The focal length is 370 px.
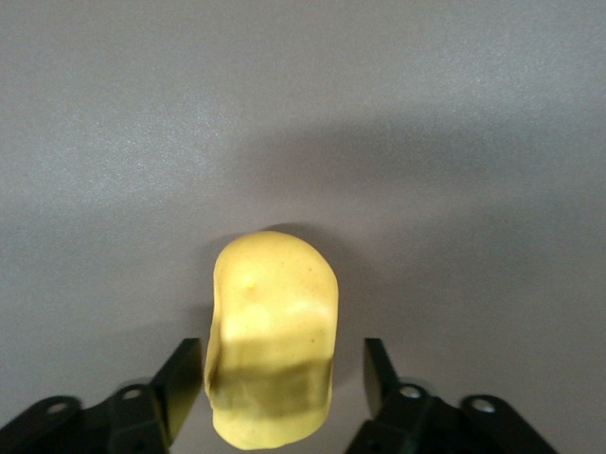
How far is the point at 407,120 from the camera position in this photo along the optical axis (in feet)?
0.531

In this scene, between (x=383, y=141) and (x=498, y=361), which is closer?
(x=383, y=141)

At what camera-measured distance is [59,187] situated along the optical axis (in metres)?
0.162

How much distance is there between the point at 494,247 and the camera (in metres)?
0.175

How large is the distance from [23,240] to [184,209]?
0.076 meters

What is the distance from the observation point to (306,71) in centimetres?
15.7

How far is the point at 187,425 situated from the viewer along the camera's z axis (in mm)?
187

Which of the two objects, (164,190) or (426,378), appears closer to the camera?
(164,190)

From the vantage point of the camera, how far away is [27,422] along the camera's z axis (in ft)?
0.321

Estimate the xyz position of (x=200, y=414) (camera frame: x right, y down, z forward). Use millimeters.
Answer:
(-54, 94, 186)

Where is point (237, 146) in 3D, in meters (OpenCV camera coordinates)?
(-0.030, -0.037, 0.162)

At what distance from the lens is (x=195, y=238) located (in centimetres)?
16.9

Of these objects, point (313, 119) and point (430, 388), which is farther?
point (430, 388)

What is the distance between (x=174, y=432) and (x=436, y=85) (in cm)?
17.0

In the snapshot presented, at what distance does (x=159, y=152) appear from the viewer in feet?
0.528

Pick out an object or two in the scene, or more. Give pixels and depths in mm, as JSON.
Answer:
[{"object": "potato", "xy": [274, 336], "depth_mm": 135}]

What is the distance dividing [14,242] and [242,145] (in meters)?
0.114
